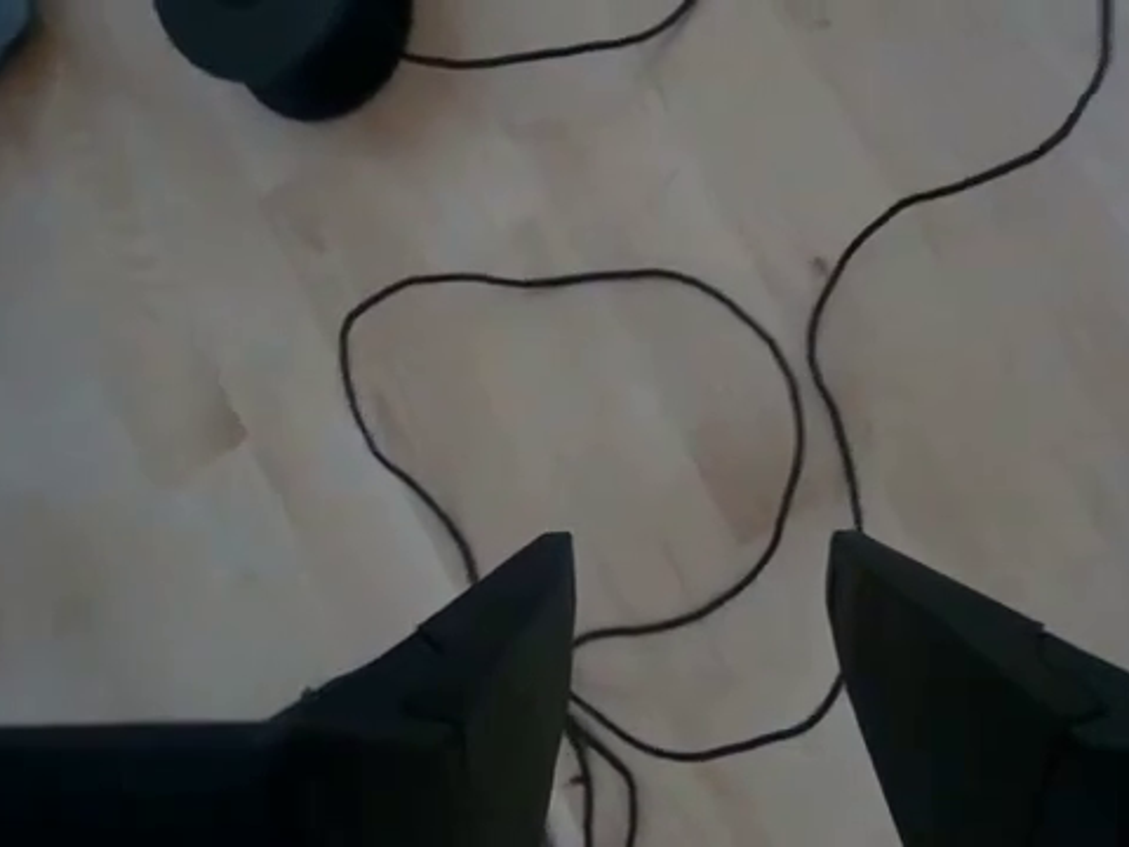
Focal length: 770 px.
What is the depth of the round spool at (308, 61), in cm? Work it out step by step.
Physical size ≈ 5.9 cm
Endpoints: (191, 61), (398, 61)
Size in the image = 398 − 191 = 207 px
Distance from the camera = focal length × physical size ÷ size in the image = 770 × 5.9 ÷ 207 = 21.9 cm
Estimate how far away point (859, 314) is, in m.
0.215
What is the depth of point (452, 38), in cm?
24.2
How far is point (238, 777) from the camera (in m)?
0.036
